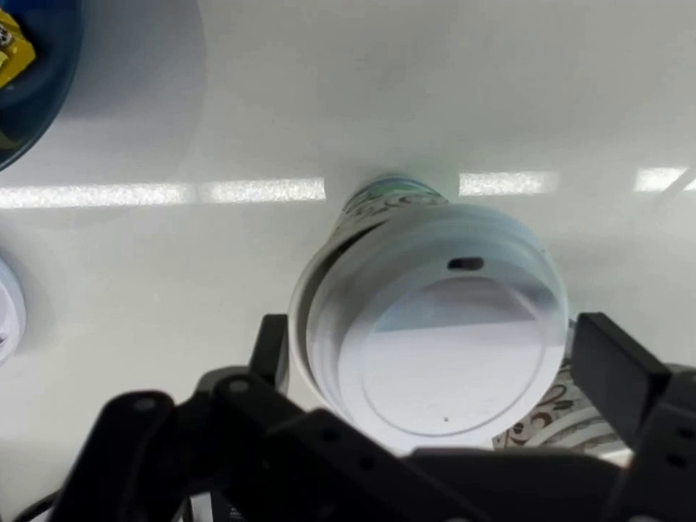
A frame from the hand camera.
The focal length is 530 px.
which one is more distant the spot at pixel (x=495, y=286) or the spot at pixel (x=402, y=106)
spot at pixel (x=402, y=106)
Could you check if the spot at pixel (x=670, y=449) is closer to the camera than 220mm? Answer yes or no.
Yes.
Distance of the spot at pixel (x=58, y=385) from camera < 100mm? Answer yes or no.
No.
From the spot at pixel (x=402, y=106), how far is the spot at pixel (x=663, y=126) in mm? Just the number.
128
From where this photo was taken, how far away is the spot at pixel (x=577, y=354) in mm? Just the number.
159
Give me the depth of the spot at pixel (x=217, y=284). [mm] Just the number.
301
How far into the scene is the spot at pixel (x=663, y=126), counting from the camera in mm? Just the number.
266
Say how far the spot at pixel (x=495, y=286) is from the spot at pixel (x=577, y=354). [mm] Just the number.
34
